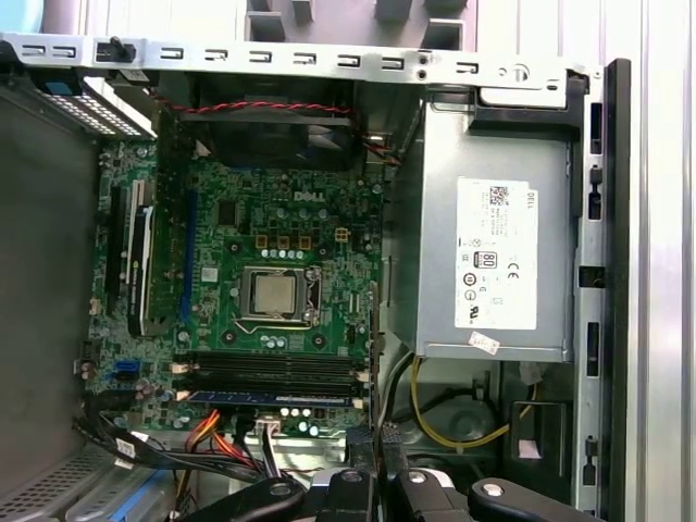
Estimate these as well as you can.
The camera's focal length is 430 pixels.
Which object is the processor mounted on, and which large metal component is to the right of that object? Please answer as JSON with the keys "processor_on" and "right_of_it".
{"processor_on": "green motherboard", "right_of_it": "power supply"}
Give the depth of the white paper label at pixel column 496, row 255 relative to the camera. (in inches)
~8.8 inches
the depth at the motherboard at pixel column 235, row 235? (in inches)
~14.4 inches
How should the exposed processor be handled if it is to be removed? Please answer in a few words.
Release the lever; hold by the edges.
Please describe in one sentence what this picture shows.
The picture shows the inside of an open Dell desktop computer case, with a green circuit board, a processor, memory slots, a metal power supply and assorted cables, and part of a black gripper at the bottom edge.
